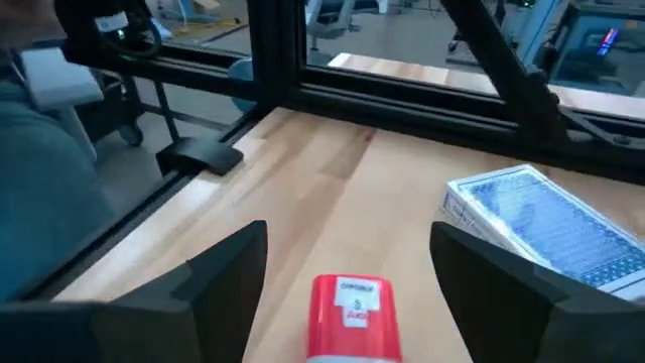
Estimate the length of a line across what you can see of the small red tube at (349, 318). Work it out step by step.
Physical size ≈ 3.1 cm
Opposite edges: (308, 318), (396, 318)
Apparent size = 396 − 308 = 88 px
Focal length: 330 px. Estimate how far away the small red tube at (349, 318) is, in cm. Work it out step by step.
Depth = focal length × physical size / apparent size = 330 × 3.1 / 88 = 11.6 cm
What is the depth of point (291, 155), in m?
0.24
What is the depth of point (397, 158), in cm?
24.2
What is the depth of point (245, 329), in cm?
8.3
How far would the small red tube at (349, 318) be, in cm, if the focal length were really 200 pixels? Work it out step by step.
Depth = focal length × physical size / apparent size = 200 × 3.1 / 88 = 7.0 cm
